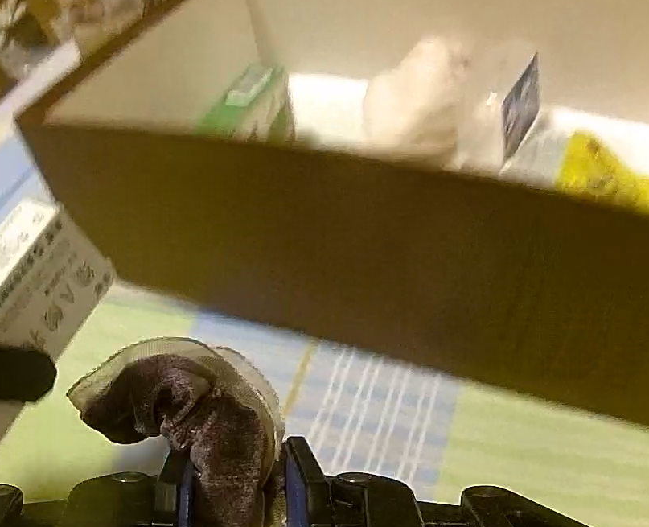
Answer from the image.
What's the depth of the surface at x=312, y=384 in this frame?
Maybe 283 millimetres.

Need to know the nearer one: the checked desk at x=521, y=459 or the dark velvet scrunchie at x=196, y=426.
It looks like the dark velvet scrunchie is nearer.

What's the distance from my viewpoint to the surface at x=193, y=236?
Somewhere near 279 millimetres.

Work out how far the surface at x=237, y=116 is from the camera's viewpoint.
Maybe 350 millimetres.

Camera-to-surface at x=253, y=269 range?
That's 278 millimetres.

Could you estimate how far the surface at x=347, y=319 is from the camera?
About 277 millimetres from the camera.

